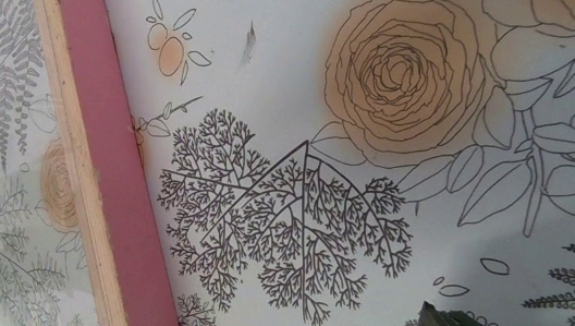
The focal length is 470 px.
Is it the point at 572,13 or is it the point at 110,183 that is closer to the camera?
the point at 572,13

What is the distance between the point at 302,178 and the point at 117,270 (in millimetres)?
65

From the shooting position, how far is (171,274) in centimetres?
15.3

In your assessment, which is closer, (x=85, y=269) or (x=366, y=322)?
(x=366, y=322)

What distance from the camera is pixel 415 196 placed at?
0.109m

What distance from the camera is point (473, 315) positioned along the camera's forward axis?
102 millimetres

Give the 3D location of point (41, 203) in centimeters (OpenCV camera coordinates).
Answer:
(-11.1, 1.8, 20.0)

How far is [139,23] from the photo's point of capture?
0.160 meters

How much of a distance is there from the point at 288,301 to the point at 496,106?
70mm

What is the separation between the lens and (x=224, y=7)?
139 mm

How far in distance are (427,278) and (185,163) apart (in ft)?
0.264

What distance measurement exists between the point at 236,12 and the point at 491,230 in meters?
0.089

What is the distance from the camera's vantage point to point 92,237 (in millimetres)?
143

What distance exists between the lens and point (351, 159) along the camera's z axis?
117mm

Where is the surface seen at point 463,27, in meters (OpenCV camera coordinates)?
(0.036, -0.028, 0.103)

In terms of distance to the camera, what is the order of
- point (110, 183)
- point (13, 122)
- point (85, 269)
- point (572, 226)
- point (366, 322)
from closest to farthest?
point (572, 226) < point (366, 322) < point (110, 183) < point (85, 269) < point (13, 122)

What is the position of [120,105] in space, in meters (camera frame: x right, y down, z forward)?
(-0.059, -0.020, 0.160)

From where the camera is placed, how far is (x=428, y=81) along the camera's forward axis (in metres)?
0.107

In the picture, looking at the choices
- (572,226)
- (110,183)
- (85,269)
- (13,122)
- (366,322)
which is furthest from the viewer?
(13,122)

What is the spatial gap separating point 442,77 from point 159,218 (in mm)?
99

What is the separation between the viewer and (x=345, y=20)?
0.118 m
